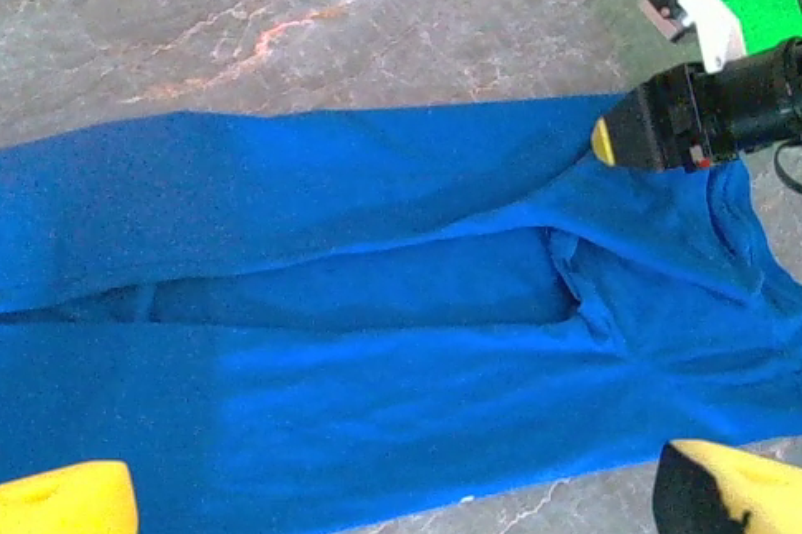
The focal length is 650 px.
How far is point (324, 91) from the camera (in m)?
0.44
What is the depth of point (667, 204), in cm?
49.6
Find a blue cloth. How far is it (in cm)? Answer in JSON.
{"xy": [328, 323], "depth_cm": 38.2}
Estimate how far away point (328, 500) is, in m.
0.34
